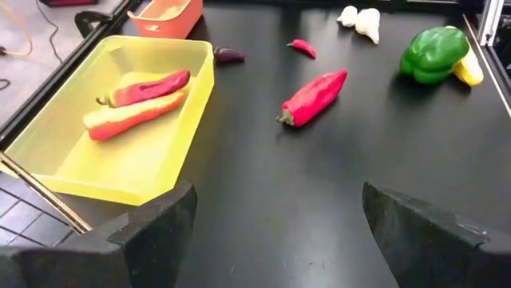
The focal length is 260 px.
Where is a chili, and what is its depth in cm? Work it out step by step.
Pixel: (314, 97)
Endpoints: (304, 85), (324, 109)
Size in pixels = √((324 - 304)² + (109 - 85)²) = 31 px
Physical size ≈ 4.5 cm
Depth = focal length · physical size / size in pixels = 260 · 4.5 / 31 = 37.7 cm
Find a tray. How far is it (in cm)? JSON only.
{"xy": [48, 127], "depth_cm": 33.1}
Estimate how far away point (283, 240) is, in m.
0.289
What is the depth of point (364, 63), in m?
0.447
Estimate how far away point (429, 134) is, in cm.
35.8
